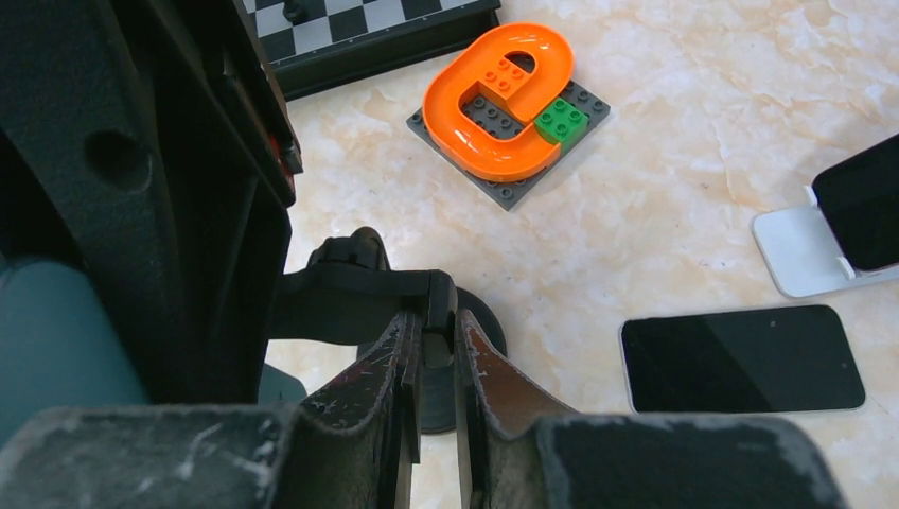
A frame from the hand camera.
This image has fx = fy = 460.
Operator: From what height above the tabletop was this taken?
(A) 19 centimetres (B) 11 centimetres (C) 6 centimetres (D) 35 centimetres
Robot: D
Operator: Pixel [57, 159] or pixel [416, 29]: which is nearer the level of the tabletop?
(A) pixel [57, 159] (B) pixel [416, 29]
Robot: B
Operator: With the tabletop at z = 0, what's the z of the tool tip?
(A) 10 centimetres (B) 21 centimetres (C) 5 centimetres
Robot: B
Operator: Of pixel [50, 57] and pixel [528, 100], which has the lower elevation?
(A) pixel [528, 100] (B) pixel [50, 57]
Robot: A
